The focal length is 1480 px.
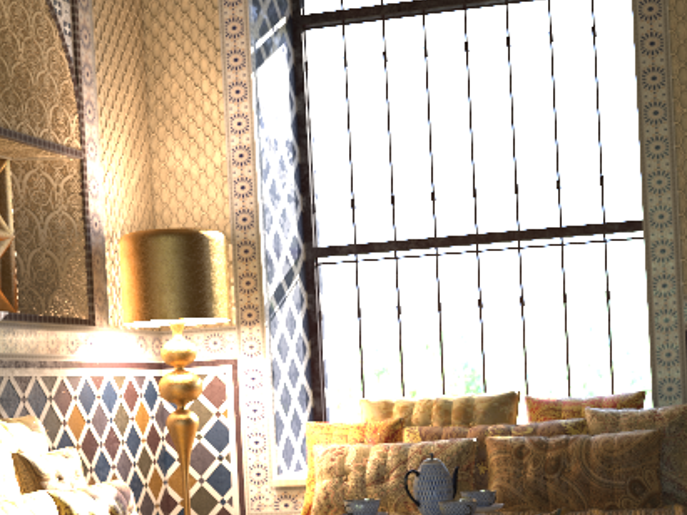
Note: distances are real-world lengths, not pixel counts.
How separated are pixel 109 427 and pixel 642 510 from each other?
373 centimetres

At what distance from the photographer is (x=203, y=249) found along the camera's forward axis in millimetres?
10136

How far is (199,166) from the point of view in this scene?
36.9ft

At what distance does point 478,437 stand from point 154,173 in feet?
10.9

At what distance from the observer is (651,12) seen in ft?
33.7

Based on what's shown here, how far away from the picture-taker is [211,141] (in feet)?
36.9

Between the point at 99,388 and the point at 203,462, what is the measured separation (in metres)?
1.20

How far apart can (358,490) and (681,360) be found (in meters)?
2.38

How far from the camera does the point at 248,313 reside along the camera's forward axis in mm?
11047

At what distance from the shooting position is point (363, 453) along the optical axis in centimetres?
995

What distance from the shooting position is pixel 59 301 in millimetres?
10082

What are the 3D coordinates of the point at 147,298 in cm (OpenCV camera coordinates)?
(-132, 28, 1006)

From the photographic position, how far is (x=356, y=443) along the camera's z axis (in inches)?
402

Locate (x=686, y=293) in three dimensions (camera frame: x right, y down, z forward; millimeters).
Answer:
(2340, 245, 10056)

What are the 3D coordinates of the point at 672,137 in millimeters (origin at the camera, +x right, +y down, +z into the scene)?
(2249, -810, 10161)

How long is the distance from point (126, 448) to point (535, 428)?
294cm

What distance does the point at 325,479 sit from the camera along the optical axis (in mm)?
9980
